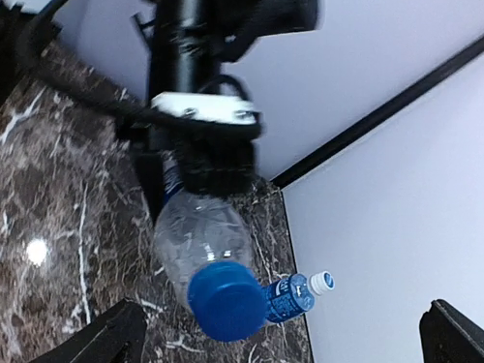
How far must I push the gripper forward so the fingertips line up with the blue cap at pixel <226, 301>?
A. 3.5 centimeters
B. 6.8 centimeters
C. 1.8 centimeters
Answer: C
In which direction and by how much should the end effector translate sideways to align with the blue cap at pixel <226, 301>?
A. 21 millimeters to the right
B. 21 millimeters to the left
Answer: B
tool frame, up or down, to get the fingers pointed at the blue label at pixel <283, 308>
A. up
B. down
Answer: B
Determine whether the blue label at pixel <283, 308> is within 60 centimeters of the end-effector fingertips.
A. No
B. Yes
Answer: B
